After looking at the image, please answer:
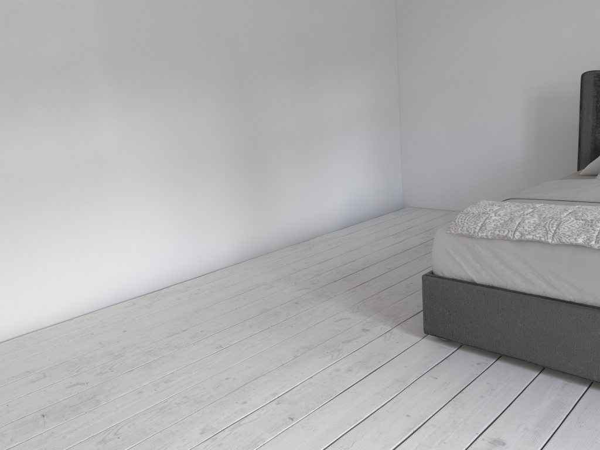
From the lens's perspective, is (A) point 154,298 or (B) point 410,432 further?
(A) point 154,298

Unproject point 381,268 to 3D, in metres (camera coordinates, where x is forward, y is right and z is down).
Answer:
(3.45, 0.54, 0.30)

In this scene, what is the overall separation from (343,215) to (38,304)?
8.65ft

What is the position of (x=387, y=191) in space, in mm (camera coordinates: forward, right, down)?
(5146, 862, -310)

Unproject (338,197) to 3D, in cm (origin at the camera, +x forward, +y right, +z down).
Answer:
(464, 35, -23)

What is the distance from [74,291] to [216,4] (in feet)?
6.86

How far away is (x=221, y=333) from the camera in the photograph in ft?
8.63

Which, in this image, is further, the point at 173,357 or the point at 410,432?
the point at 173,357

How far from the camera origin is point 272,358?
2320 millimetres

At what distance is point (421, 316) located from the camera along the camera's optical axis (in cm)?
264

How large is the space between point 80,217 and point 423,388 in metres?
2.14

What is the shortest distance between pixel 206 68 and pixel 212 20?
0.33 metres

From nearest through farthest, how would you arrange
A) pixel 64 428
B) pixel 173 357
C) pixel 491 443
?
1. pixel 491 443
2. pixel 64 428
3. pixel 173 357

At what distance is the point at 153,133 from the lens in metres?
3.30

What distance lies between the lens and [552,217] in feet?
6.54

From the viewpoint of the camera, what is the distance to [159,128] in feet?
10.9

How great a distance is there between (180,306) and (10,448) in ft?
4.28

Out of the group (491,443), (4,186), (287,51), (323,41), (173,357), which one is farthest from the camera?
(323,41)

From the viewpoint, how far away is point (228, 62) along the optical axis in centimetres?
365

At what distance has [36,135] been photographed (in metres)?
2.81

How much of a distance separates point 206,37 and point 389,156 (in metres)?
2.29

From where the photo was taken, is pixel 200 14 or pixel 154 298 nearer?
pixel 154 298

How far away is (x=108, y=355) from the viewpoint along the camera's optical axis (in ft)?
8.13
